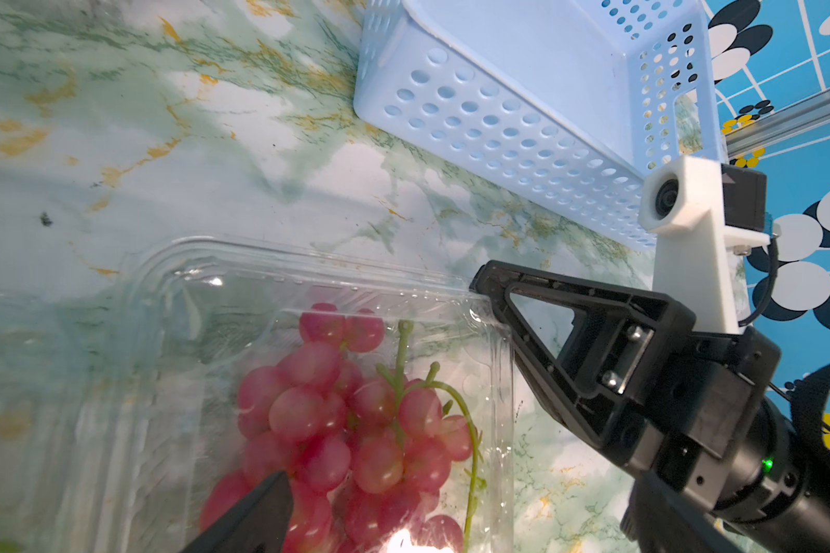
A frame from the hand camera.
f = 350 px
The gap between the jaw tips and the blue basket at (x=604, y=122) is about 15.3 inches.
